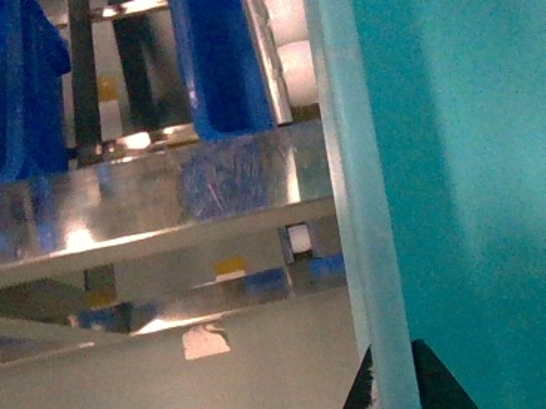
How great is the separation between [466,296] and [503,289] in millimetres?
11

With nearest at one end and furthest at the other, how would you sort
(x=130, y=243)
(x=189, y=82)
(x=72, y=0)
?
1. (x=130, y=243)
2. (x=189, y=82)
3. (x=72, y=0)

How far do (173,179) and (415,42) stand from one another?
0.125m

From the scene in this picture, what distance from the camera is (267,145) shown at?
25.6cm

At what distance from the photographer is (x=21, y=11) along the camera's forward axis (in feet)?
2.257

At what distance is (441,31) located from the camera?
0.545 feet

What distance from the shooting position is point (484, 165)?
0.527 feet

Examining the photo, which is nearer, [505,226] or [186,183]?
[505,226]

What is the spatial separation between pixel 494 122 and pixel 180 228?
134mm

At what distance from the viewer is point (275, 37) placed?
12.37 inches

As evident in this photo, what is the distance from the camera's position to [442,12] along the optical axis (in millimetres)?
167

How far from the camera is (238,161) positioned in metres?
0.255

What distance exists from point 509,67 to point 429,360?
0.111 meters

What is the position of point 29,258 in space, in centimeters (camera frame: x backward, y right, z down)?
(-25.1, -9.6, 2.1)

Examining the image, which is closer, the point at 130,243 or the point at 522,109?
the point at 522,109

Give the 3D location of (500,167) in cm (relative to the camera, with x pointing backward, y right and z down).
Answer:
(-16.1, 6.3, -1.0)

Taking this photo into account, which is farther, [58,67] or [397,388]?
[58,67]

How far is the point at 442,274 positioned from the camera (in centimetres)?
15.7

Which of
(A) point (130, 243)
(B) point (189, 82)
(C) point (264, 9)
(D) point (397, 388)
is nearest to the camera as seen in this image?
(D) point (397, 388)

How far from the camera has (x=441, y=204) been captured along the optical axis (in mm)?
159

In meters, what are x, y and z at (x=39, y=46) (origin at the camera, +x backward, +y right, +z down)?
(-0.732, -0.265, -0.181)

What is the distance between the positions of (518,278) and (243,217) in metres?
0.123
